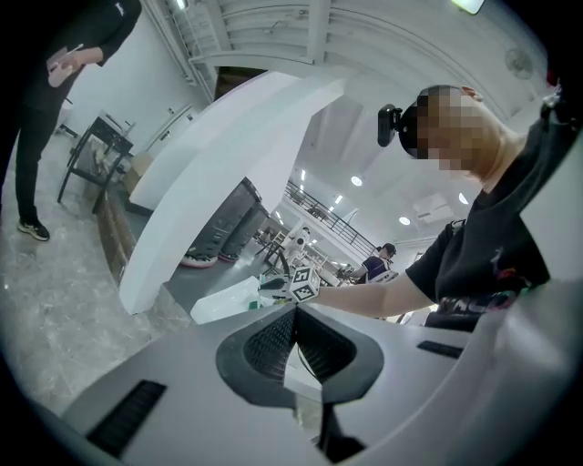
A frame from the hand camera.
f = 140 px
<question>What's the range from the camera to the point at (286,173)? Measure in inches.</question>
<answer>140.9 inches</answer>
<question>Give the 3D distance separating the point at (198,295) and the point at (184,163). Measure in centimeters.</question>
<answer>136.0 centimeters</answer>
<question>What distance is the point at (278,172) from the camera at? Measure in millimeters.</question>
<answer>3109 millimeters</answer>
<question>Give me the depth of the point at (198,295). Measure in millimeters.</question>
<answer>955 millimeters</answer>
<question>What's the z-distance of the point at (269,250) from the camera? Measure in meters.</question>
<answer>4.462 meters</answer>
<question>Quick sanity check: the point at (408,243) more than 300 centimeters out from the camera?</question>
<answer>Yep</answer>
